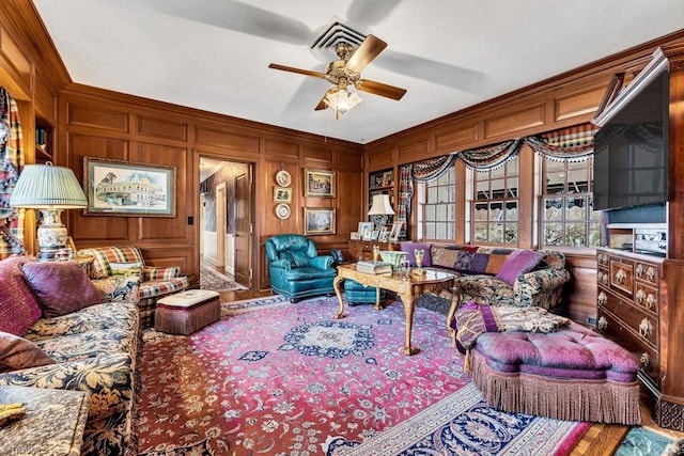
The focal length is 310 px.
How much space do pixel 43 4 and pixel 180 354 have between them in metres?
2.82

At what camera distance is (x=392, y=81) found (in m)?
3.41

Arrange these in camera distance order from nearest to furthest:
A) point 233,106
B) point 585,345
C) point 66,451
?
point 66,451
point 585,345
point 233,106

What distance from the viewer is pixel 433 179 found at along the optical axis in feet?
16.5

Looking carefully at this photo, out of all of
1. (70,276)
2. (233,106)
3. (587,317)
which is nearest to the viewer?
(70,276)

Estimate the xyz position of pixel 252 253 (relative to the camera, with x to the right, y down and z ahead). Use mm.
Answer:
(-1494, 429, 5160)

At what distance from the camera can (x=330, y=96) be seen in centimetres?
271

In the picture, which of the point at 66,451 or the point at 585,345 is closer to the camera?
the point at 66,451

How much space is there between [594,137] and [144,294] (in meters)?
4.66

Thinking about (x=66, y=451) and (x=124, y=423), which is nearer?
(x=66, y=451)

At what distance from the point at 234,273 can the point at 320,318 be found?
3.15 m

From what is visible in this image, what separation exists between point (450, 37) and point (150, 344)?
3.74 meters

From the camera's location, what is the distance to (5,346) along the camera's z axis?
1.12 meters

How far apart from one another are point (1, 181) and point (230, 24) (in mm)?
2218

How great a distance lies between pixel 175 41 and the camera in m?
2.68

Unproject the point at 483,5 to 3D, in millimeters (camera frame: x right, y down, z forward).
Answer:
(1018, -1598, 2217)

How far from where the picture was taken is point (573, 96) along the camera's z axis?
3.33m

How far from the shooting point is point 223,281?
5.89 metres

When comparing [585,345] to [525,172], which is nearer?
[585,345]

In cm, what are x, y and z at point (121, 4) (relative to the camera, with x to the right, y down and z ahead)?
(-160, -162, 223)

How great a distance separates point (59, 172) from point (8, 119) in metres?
0.58

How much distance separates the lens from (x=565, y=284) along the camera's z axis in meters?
3.42

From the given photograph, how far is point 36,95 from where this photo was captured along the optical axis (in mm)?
2895
